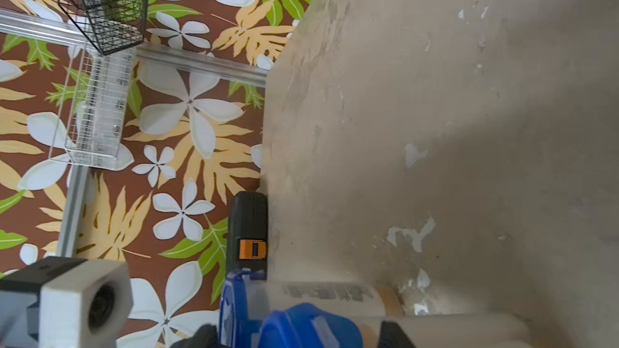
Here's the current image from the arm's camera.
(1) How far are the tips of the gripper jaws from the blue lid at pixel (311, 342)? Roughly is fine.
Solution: About 0.03 m.
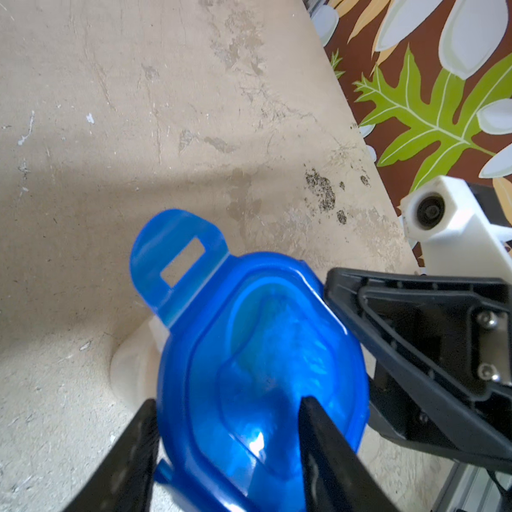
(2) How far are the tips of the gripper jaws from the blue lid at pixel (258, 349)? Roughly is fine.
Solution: About 0.02 m.
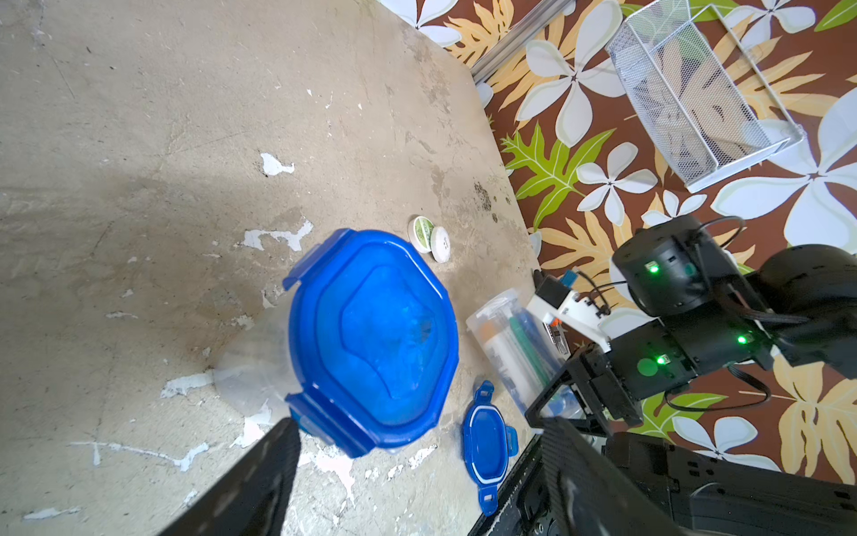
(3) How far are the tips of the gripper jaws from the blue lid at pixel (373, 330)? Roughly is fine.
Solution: About 0.04 m.
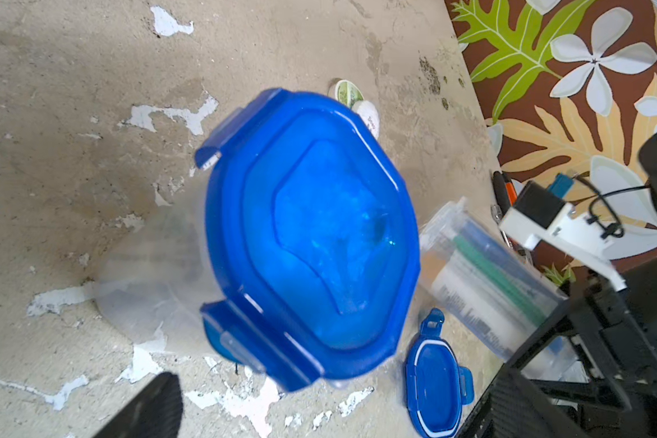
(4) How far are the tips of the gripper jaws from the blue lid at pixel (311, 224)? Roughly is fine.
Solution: About 0.04 m.
